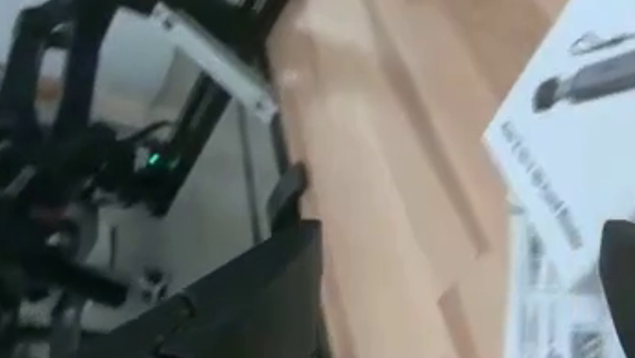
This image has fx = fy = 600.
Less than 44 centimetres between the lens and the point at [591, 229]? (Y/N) Y
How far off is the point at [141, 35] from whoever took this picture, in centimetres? 349.9 centimetres
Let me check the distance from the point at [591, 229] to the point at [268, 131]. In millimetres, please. 397 millimetres
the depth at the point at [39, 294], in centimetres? 61.4 centimetres
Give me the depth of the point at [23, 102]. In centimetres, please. 70.6 centimetres
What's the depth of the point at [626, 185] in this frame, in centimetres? 17.1 centimetres
